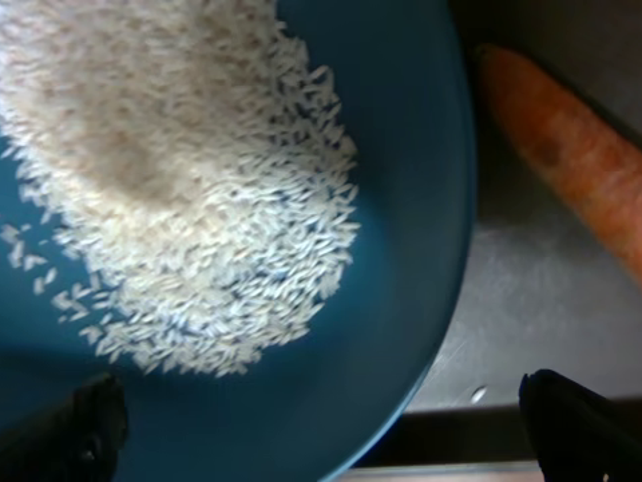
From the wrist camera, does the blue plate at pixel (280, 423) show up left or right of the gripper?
It's left for the blue plate at pixel (280, 423).
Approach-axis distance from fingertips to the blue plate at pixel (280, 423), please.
Close to 30 millimetres.
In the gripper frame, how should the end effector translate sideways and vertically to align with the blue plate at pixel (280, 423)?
Shift 12 millimetres to the left and 43 millimetres down.
